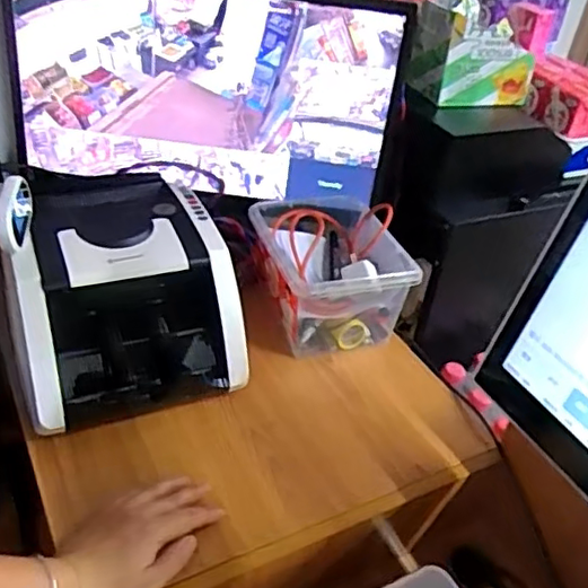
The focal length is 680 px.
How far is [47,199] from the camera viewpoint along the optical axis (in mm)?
765

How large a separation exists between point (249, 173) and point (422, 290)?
323mm

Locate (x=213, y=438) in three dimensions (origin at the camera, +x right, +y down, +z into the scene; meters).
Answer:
(-0.084, 0.150, 0.718)

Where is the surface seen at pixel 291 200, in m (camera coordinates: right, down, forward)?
(-0.003, -0.128, 0.916)

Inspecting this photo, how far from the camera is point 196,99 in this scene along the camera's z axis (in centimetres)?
88.2

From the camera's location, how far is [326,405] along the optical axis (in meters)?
0.77

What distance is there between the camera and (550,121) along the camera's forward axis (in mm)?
1071

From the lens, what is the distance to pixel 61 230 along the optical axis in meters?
0.72

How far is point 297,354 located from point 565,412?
429mm

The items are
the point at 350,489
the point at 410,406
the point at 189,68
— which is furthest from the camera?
the point at 189,68

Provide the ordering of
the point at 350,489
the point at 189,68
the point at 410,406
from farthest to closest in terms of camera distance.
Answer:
the point at 189,68
the point at 410,406
the point at 350,489

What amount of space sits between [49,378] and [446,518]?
45.2 cm

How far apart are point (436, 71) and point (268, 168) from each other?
0.951ft

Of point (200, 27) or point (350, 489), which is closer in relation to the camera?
point (350, 489)

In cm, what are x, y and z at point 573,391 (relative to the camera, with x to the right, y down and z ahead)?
(17.7, 6.1, 43.0)

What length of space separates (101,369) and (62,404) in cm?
8.5

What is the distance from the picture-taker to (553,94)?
1.04 m

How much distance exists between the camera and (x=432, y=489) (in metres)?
0.69

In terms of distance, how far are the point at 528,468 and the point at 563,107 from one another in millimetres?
606

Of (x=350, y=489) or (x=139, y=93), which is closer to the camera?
(x=350, y=489)

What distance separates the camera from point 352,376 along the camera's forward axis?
80.8 cm

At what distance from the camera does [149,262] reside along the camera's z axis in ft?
2.34

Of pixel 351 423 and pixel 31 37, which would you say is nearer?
pixel 351 423
